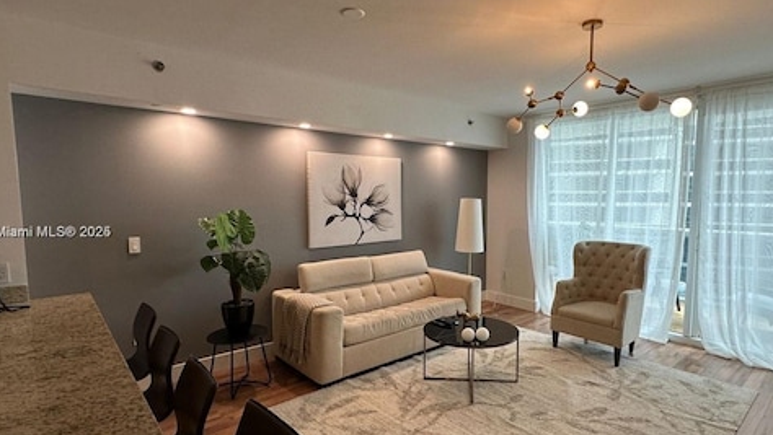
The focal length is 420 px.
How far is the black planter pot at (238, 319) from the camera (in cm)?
331.1
